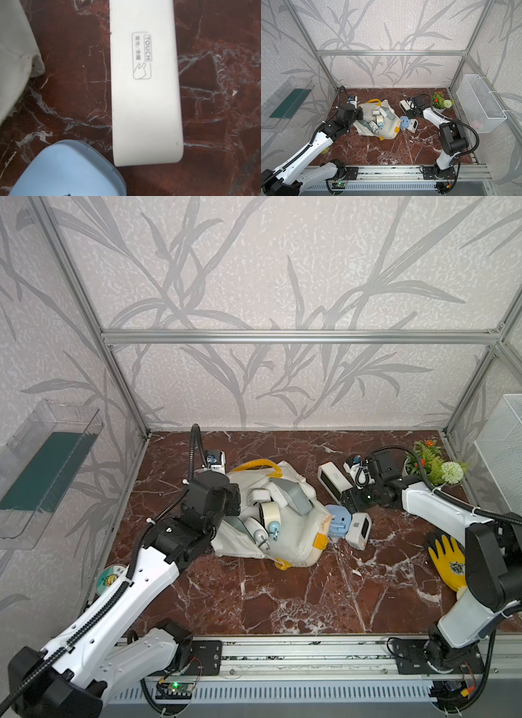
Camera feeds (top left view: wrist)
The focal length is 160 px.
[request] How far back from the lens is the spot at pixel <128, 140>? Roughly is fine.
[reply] 10 centimetres.
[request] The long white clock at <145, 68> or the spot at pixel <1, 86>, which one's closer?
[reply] The long white clock at <145, 68>.
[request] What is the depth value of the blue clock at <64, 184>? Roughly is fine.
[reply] 13 centimetres.
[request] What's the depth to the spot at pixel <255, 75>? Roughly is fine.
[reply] 17 centimetres.
